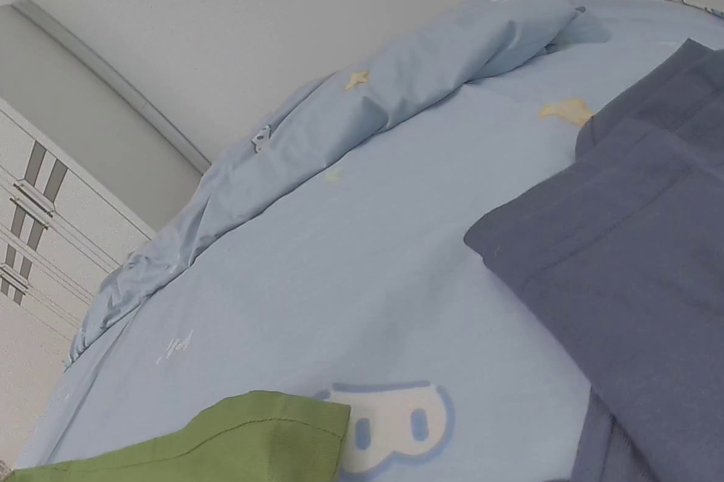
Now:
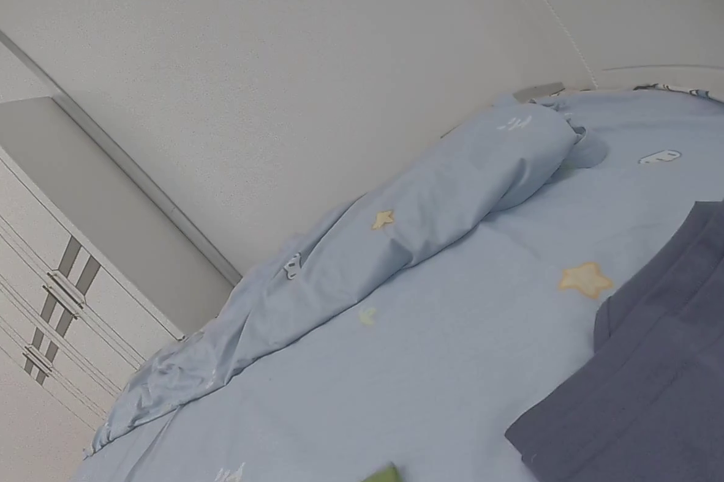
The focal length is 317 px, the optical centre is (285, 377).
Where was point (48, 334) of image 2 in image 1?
[20, 250]
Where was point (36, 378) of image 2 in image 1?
[13, 298]
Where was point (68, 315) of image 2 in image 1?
[38, 226]
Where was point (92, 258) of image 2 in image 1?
[58, 161]
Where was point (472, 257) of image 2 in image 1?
[450, 111]
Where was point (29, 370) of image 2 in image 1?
[6, 291]
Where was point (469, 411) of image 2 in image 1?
[427, 233]
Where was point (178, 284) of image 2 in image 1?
[152, 183]
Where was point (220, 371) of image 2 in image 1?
[183, 253]
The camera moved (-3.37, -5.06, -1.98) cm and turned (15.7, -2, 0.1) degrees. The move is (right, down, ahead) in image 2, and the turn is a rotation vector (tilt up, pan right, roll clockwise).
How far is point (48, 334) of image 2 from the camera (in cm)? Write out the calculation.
Match in image 1: (20, 250)
Lens distortion: too large to triangulate
Estimated depth ≈ 156.5 cm
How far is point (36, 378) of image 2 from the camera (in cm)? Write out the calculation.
Match in image 1: (13, 298)
Lens distortion: too large to triangulate
Estimated depth ≈ 195.6 cm
